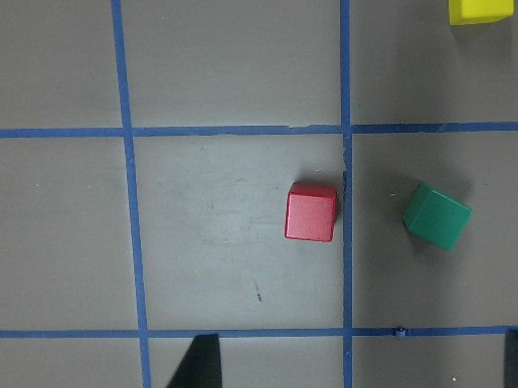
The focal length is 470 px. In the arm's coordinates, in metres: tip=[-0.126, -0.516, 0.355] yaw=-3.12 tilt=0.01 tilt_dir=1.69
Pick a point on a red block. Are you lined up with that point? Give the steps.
Red block: at (312, 203)
Going straight down, the gripper lands at: (336, 187)
Error right in the image ~ -0.025 m
Error up in the image ~ -0.009 m
Image right, in the arm's axes = (cos(yaw), sin(yaw)) = (cos(-3.12), sin(-3.12)) = (-1.000, -0.022)
Image up, in the arm's axes = (-sin(yaw), cos(yaw)) = (0.022, -1.000)
Move = error right * image right + error up * image up = -0.025 * (-1.000, -0.022) + (-0.009) * (0.022, -1.000) = (0.025, 0.010) m
New position = tip + move = (-0.126, -0.516) + (0.025, 0.010) = (-0.101, -0.506) m
Length of the move = sqrt(0.025**2 + 0.010**2) = 0.027 m
Lined up (within 0.02 m)? 0.027 >= 0.02, so no
